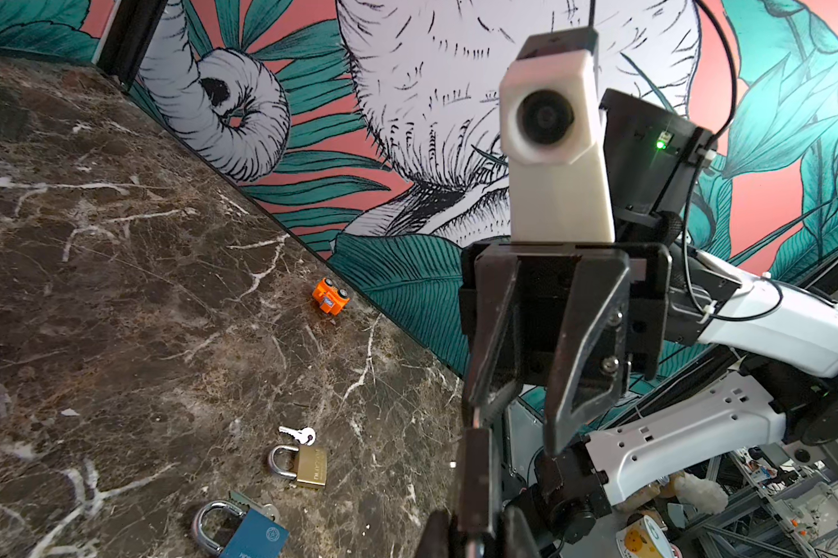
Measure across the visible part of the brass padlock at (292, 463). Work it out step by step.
True size ≈ 5.0 cm
Edge pixels: (268, 458), (326, 470)
Size in pixels = √((326 - 268)² + (470 - 458)²) = 59 px
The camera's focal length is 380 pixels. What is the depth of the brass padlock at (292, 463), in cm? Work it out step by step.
Distance = focal length · true size / size in pixels = 380 · 5.0 / 59 = 32.2 cm
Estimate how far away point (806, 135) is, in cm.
56.6
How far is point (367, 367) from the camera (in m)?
0.50
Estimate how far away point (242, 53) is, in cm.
55.1
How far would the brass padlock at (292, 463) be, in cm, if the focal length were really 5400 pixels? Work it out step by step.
Distance = focal length · true size / size in pixels = 5400 · 5.0 / 59 = 457.6 cm
